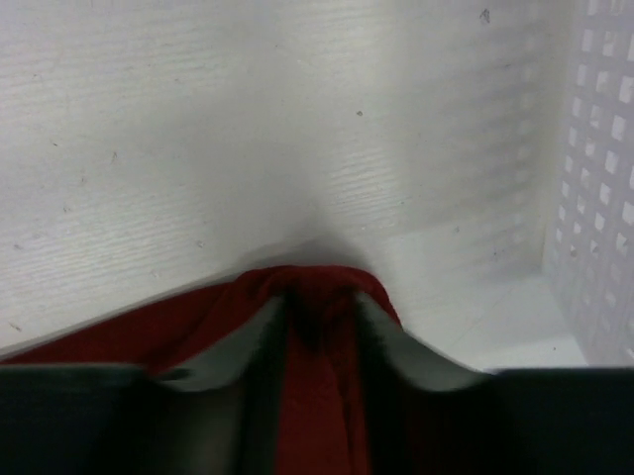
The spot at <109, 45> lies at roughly 4.9 in from the camera.
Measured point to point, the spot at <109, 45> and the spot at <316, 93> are 2.7 in apart.
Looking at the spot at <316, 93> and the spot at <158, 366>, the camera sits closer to the spot at <316, 93>.
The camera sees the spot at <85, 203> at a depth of 5.8 in.
